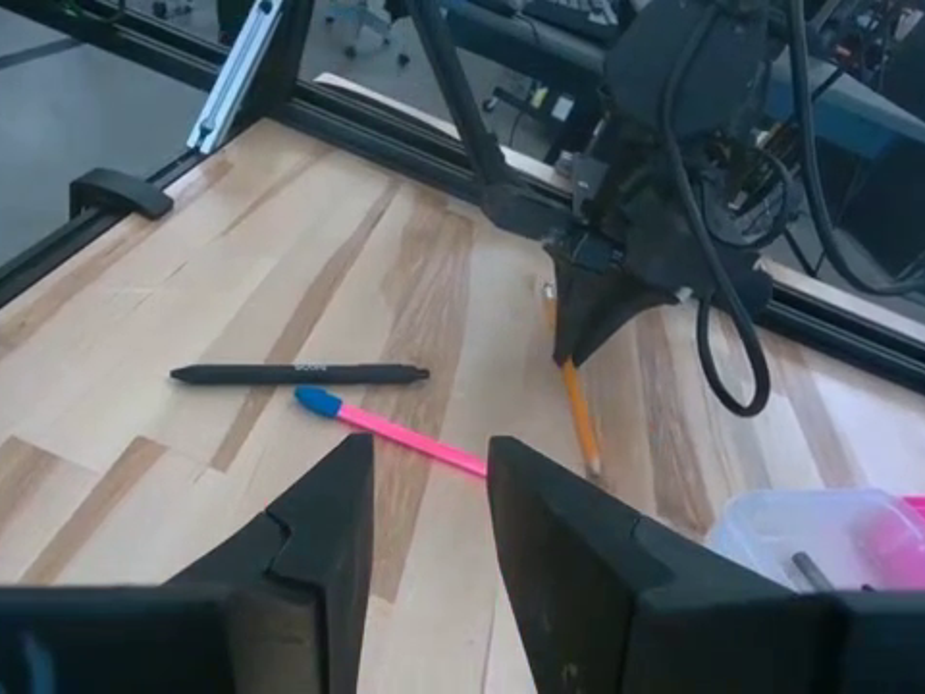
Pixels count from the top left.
Query: does the tool need to go right to center on the black pen seen at (299, 376)
Result: nope
Query: Along the approach direction, how far must the gripper still advance to reach the black pen seen at (299, 376)? Roughly is fine. Tell me briefly.
Result: 21 cm forward.
